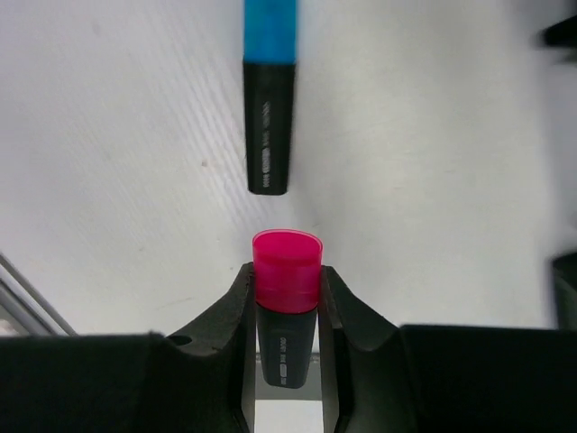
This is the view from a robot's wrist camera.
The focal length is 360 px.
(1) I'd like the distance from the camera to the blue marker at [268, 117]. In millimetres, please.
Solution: 178 millimeters
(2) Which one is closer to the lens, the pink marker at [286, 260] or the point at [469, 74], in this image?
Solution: The pink marker at [286, 260]
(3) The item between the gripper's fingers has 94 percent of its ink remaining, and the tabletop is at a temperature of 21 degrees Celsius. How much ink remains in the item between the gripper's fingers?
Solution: 94 percent.
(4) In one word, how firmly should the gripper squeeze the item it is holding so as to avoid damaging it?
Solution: Gently.
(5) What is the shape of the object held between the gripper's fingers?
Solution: It is roughly cylindrical.
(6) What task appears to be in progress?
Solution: Picking up or placing a marker.
